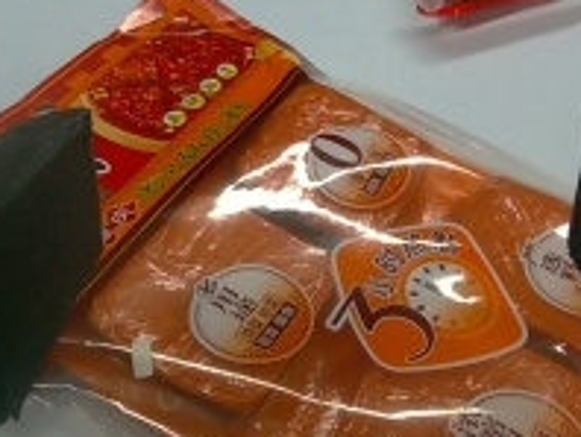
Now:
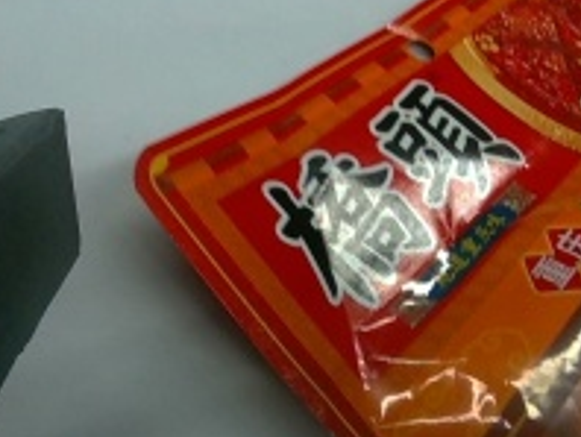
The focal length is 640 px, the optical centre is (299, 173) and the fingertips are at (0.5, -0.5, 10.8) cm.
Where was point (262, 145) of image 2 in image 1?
out of view
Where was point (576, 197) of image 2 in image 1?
[138, 184]
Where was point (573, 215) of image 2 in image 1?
[130, 196]
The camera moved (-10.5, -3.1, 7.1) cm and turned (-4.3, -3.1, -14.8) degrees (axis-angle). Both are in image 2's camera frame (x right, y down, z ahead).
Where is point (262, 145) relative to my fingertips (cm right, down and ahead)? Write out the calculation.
Match in image 1: out of view, so can't triangulate
Estimated depth ≈ 13.7 cm
Right of the camera = (x − centre x) × depth / focal length = (262 − 299) × 13.7 / 640 = -0.8 cm
Down from the camera = (y − centre y) × depth / focal length = (145 − 173) × 13.7 / 640 = -0.6 cm
From the fingertips = (right, down, depth) − fingertips = (-0.8, -0.6, 13.7) − (0.5, -0.5, 10.8) = (-1.3, -0.1, 2.9) cm
Between the fingers? no
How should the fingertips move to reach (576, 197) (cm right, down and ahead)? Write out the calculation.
Match in image 1: (138, 184)
Lens distortion: small
With the camera's turn undone = (138, 184) rotated by (4.3, 3.1, 14.8) degrees = (182, 100)
Shift in x = 182 − 576 = -394 px
Pixels from centre = 182 − 299 = -117 px
Depth = (focal length × move right − pixels from centre × move ahead) / shift = (640 × (-10.5) − (-117) × 7.1) / (-394) = (-6720 − (-830.7)) / (-394) = -5889.3 / (-394) = 14.9 cm
Right of the camera = (x − centre x) × depth / focal length = (576 − 299) × 14.9 / 640 = 6.4 cm
Down from the camera = (y − centre y) × depth / focal length = (197 − 173) × 14.9 / 640 = 0.6 cm
From the fingertips = (right, down, depth) − fingertips = (6.4, 0.6, 14.9) − (0.5, -0.5, 10.8) = (5.9, 1.1, 4.1) cm
Between the fingers? no
